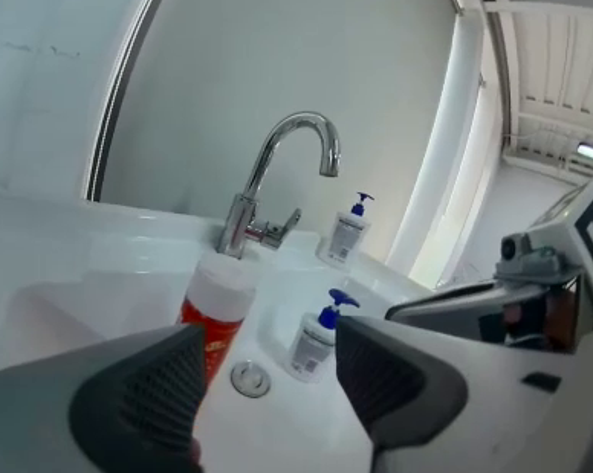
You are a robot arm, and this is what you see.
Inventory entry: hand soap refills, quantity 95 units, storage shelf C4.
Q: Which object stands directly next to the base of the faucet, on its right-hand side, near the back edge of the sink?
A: A pump bottle
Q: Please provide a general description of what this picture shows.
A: The picture shows a white sink with a chrome faucet, two pump bottles with blue tops, and a red container with a white cap, viewed between the dark-padded jaws of a gripper.
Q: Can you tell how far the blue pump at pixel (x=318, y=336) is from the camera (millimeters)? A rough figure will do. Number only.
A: 343
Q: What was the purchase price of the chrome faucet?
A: The photo cannot tell.
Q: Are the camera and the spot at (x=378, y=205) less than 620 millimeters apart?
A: No
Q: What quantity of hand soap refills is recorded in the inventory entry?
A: 95 units
